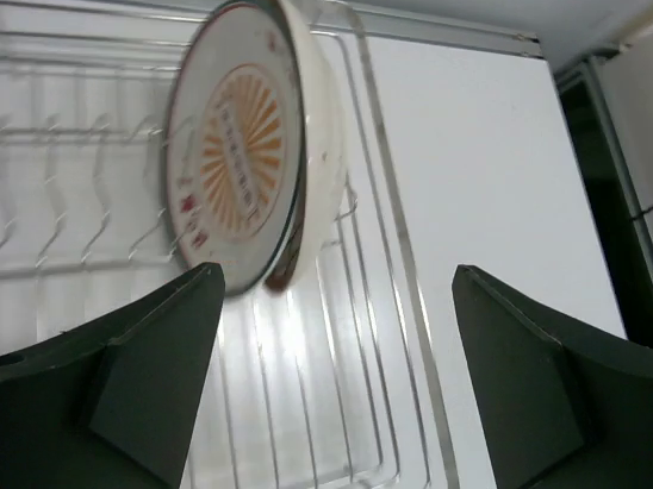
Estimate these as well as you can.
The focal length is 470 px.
Question: What left-right shift would put the TCP in line with the glossy glazed plate seen at (234, 135) (millimeters)? Answer in JSON. Positive means right.
Answer: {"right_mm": -69}

Question: how far is the hand from the dish rack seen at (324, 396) at the finger tips
(Unit: millimeters) Answer in JSON.
Answer: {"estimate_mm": 285}

Question: Along the gripper's pointing direction, how far is the fingertip plane from the glossy glazed plate seen at (234, 135) (millimeters)? Answer in JSON.
Answer: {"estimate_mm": 166}

